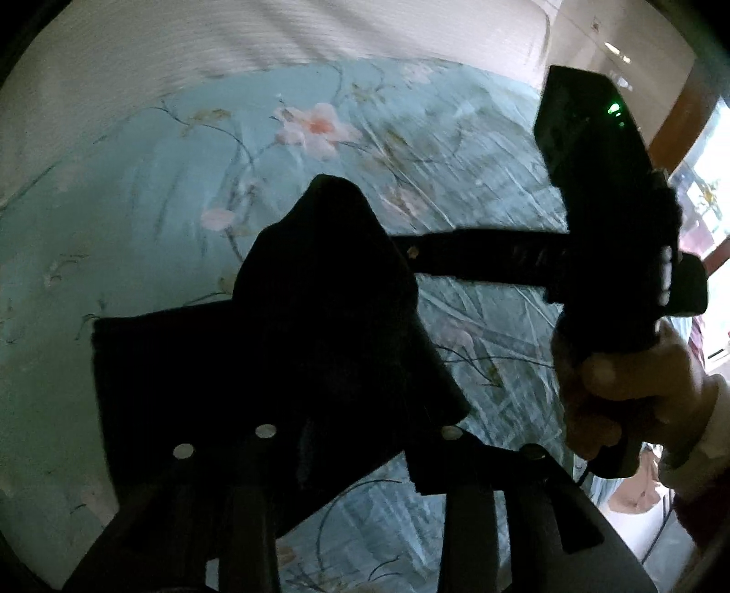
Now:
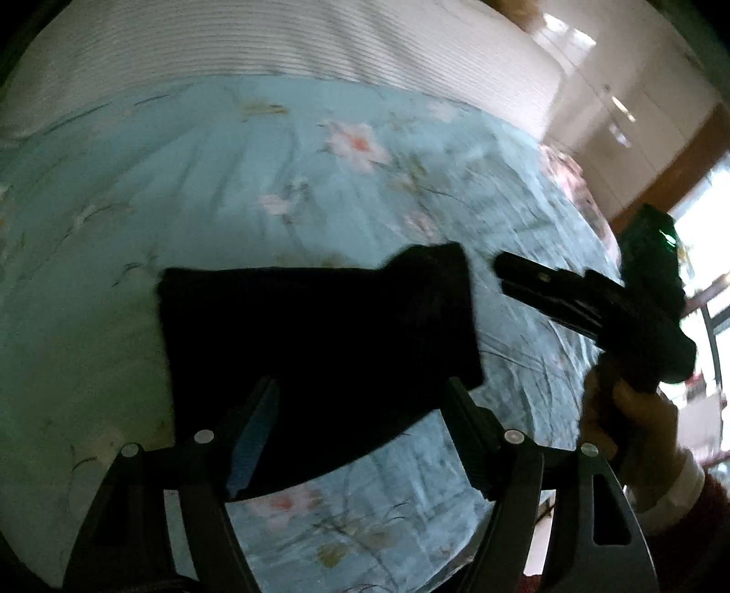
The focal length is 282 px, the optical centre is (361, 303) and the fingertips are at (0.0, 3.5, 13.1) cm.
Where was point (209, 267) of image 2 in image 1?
[144, 308]
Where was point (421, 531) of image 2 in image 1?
[419, 585]
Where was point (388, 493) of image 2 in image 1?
[373, 550]
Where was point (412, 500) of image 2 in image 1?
[406, 555]
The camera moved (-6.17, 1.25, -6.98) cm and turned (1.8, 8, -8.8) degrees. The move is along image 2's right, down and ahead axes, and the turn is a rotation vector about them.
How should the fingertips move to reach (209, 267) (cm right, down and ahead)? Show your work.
Same point in image 1: (144, 308)
Lens distortion: too large to triangulate
Depth ≈ 24.1 cm
Right of the camera ≈ -14.7 cm
Down from the camera ≈ -3.5 cm
From the fingertips = (right, down, depth) - fingertips = (-14.7, -3.5, 24.1) - (0.0, 3.5, 13.1) = (-14.7, -7.0, 11.0) cm
Between the fingers? no
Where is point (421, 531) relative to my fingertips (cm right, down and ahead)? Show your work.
Same point in image 1: (419, 585)
Lens distortion: too large to triangulate
Depth ≈ 19.5 cm
Right of the camera ≈ 5.7 cm
Down from the camera ≈ 21.4 cm
From the fingertips = (right, down, depth) - fingertips = (5.7, 21.4, 19.5) - (0.0, 3.5, 13.1) = (5.7, 17.9, 6.4) cm
Between the fingers? no
